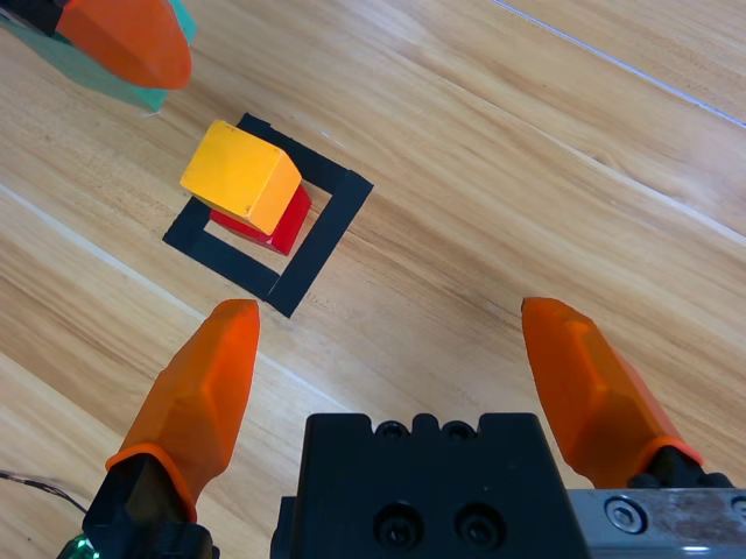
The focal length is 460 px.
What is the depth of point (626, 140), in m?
0.292
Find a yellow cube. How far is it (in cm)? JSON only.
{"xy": [241, 175], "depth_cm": 22.0}
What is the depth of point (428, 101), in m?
0.303
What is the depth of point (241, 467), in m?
0.281
